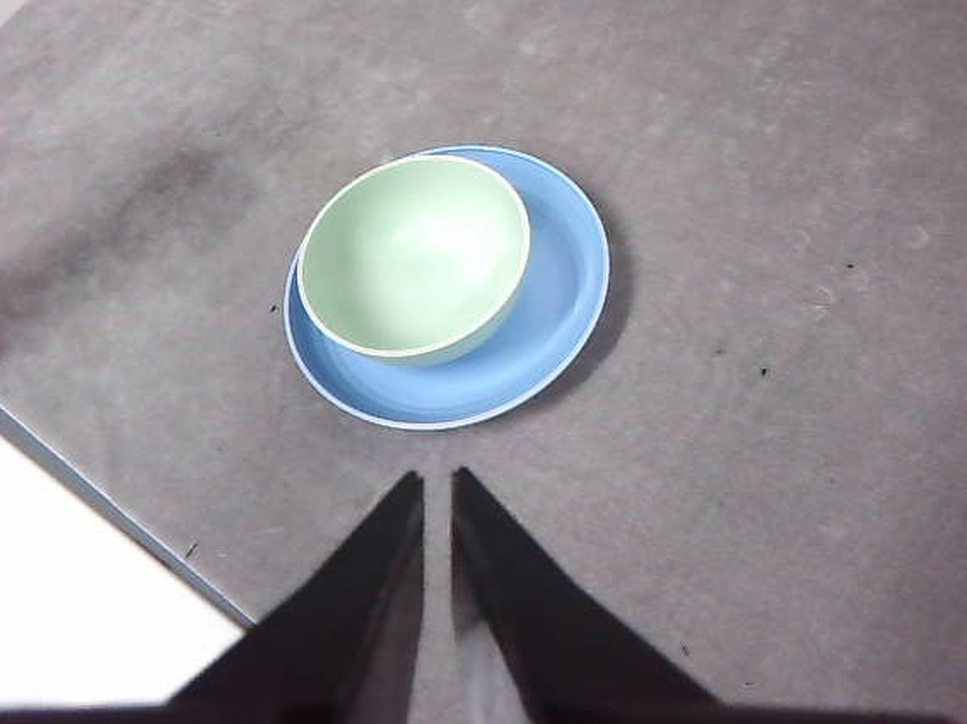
> For a 30 cm opening, is the green bowl narrow enough?
(A) Yes
(B) No
(A)
> Where along the depth axis is the blue plate, counting from the camera?
(A) 10.6 cm
(B) 43.6 cm
(C) 21.5 cm
(D) 88.4 cm
(B)
> what depth is the green bowl at
(A) 27.4 cm
(B) 15.6 cm
(C) 48.2 cm
(D) 84.8 cm
(C)
